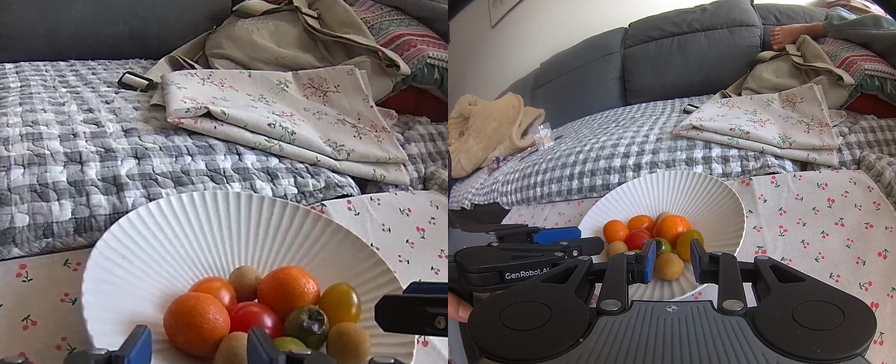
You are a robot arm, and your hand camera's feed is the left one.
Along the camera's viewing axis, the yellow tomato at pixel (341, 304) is 224 mm out.
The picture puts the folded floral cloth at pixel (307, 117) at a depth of 510 mm.
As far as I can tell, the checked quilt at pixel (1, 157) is 286 mm from the camera.
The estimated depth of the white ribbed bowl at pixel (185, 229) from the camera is 288 mm.
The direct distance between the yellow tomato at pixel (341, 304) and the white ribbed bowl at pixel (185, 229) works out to 129 mm.
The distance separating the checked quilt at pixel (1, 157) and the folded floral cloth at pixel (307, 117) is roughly 382 mm.
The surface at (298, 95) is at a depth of 549 mm.
